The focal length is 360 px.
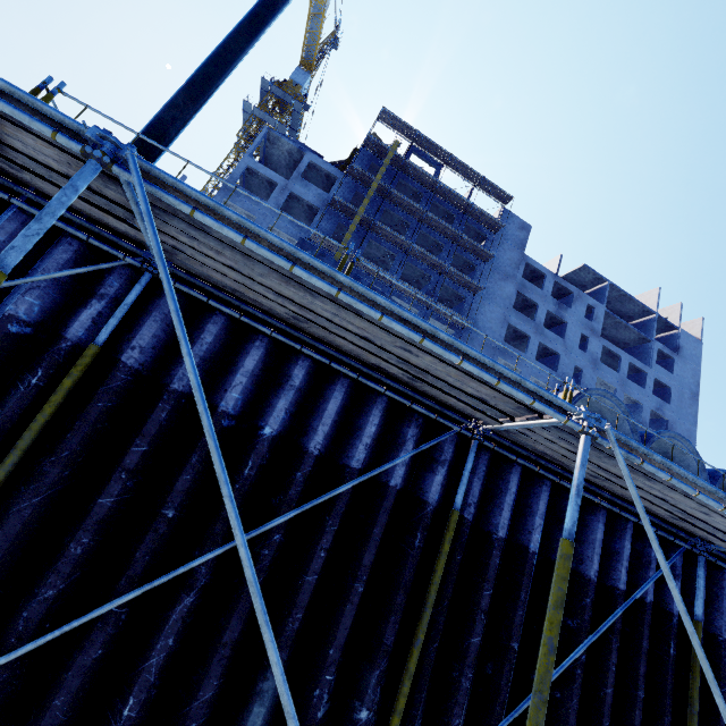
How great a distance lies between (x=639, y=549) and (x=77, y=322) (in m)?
7.40

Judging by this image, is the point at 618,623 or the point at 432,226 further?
the point at 432,226

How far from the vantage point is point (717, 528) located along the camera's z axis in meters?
4.50

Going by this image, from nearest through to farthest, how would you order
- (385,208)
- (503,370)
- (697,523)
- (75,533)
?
(503,370) → (75,533) → (697,523) → (385,208)

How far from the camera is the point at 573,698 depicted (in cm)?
418

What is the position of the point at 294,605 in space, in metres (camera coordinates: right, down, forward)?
(-0.66, 2.31, 3.47)

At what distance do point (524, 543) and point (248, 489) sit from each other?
338cm

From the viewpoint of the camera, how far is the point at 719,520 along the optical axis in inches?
163

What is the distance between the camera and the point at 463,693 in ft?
12.4

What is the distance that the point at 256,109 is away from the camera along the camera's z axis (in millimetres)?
43531

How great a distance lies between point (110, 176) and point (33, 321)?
5.49 ft

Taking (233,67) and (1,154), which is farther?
(233,67)

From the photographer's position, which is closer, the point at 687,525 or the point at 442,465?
the point at 442,465

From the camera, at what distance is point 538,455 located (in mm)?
4883

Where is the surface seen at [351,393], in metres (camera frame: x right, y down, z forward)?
(-0.14, 0.35, 4.21)

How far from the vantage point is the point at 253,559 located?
3.47 meters

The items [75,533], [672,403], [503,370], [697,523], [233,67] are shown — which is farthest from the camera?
[672,403]

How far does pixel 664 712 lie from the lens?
179 inches

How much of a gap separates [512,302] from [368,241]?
52.7 ft

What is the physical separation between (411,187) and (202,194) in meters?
38.2

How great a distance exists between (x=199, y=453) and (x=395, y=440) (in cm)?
210

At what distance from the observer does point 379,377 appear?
162 inches

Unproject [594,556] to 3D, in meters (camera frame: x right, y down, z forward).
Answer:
(3.01, 2.51, 4.71)
